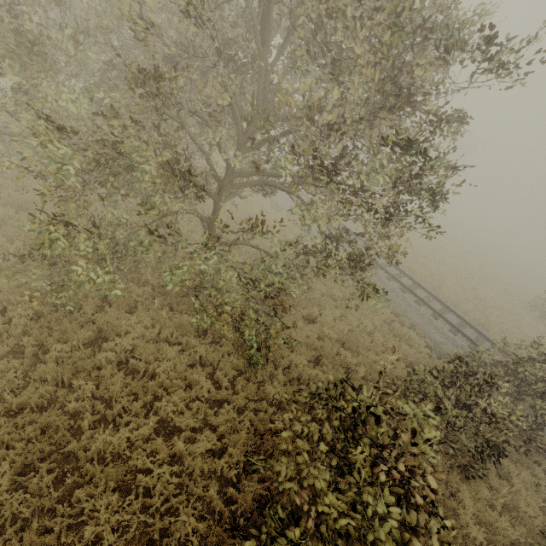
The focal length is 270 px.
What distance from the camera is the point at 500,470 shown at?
8578mm

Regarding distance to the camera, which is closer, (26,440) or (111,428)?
(26,440)

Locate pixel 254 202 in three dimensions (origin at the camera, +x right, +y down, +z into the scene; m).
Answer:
(-1.20, -4.62, 17.92)

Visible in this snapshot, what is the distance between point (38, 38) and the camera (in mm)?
5594

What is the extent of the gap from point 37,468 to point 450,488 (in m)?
9.36

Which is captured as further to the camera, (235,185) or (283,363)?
(283,363)

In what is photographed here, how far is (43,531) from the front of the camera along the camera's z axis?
14.1 ft

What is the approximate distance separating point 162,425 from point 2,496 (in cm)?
256

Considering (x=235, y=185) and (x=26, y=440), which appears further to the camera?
(x=235, y=185)

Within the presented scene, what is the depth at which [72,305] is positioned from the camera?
297 inches

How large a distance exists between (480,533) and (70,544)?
8347 mm

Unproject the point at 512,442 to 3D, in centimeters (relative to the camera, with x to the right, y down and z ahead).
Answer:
(783, 554, 893)

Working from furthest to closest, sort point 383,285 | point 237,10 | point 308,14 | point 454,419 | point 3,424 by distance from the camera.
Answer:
point 383,285
point 454,419
point 237,10
point 3,424
point 308,14

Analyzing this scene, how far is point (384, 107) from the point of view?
4.64 meters

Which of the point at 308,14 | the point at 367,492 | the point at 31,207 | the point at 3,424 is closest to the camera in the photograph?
the point at 367,492

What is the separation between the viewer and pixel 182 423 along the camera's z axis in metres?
5.74

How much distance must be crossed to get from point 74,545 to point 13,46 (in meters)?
9.20

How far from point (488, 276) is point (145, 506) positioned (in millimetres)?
28616

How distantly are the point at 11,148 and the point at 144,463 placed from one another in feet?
39.8

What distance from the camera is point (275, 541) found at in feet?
13.0

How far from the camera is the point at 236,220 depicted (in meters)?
14.8

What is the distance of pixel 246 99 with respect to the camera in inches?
295

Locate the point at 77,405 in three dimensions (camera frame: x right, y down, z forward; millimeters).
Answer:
(-4076, 2762, 5684)
